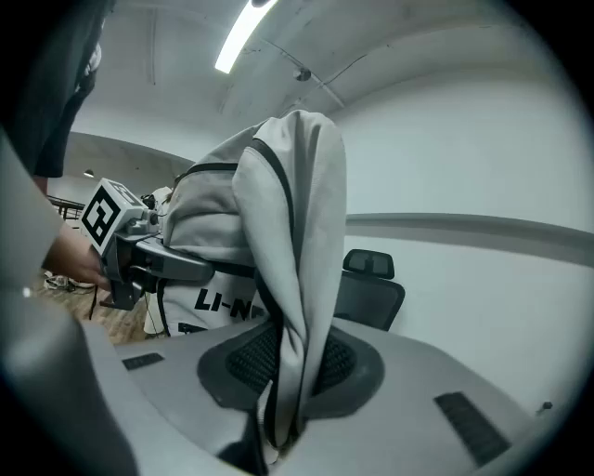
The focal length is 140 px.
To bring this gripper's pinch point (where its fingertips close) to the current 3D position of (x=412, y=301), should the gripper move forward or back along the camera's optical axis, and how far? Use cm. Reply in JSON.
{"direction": "forward", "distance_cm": 62.9}

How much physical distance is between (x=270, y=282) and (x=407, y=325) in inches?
44.34

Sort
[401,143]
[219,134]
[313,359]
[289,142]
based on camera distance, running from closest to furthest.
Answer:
[313,359], [289,142], [401,143], [219,134]

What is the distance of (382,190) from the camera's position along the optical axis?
36.24 inches

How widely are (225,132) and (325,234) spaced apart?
295.9 centimetres

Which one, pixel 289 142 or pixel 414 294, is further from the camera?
pixel 414 294

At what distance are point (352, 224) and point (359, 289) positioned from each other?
618mm

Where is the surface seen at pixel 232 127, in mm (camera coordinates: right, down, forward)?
(-1186, -2016, 2020)

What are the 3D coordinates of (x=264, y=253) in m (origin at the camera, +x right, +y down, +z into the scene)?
(-0.021, 0.009, 0.086)

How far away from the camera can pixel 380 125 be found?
3.277 ft

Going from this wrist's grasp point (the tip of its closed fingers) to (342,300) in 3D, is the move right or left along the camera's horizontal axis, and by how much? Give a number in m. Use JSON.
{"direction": "right", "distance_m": 0.316}

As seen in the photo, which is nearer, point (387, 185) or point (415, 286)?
point (415, 286)

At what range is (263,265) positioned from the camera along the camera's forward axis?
0.283 feet

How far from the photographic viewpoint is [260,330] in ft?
0.244

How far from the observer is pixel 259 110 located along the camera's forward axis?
5.985ft

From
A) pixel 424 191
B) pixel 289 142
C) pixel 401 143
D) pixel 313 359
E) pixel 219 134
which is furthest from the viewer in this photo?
pixel 219 134

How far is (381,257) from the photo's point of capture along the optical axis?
84.9cm

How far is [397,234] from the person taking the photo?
919 mm

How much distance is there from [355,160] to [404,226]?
29.22 inches

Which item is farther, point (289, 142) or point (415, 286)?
point (415, 286)

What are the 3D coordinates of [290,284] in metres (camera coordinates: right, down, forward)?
(-0.004, 0.028, 0.084)

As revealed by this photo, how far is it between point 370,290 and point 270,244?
3.153 feet

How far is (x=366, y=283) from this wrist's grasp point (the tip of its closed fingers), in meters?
0.925

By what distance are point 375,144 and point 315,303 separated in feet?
4.811

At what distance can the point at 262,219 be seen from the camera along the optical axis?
88 millimetres

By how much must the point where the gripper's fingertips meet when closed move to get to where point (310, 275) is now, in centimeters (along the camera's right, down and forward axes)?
(1.5, -3.1, -2.2)

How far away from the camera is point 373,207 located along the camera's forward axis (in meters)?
0.955
